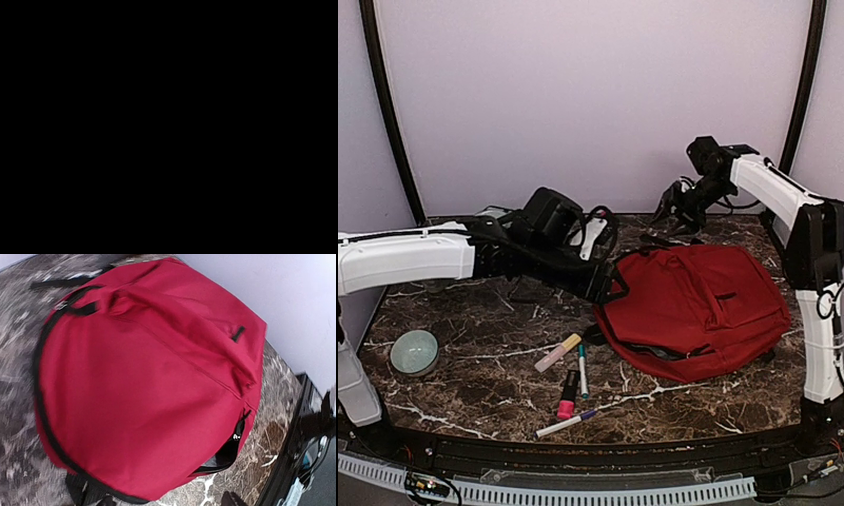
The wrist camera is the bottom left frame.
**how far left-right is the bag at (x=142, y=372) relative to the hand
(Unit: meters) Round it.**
0.03 meters to the left.

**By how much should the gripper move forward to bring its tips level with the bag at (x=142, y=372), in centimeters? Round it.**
15 centimeters.

